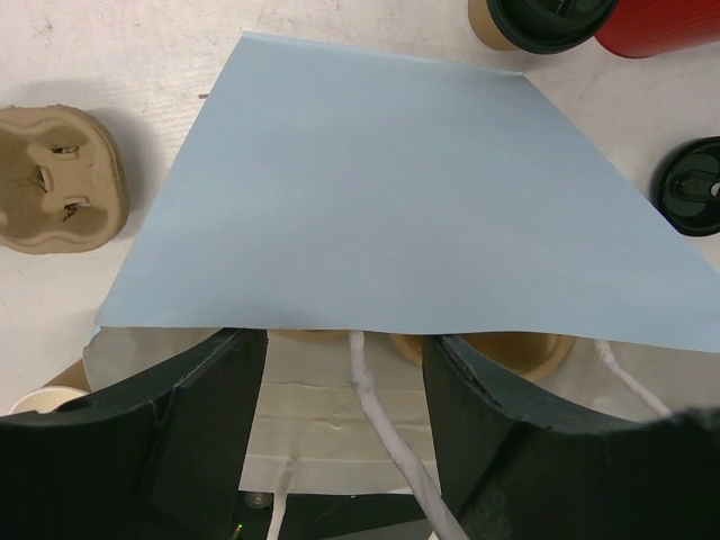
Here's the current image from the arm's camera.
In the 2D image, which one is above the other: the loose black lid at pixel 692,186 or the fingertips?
The loose black lid at pixel 692,186.
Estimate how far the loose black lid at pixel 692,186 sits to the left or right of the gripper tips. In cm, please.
Right by 31.1cm.
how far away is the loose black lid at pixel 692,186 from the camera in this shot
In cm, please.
40.4cm.
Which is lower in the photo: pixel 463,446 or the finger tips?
Pixel 463,446.
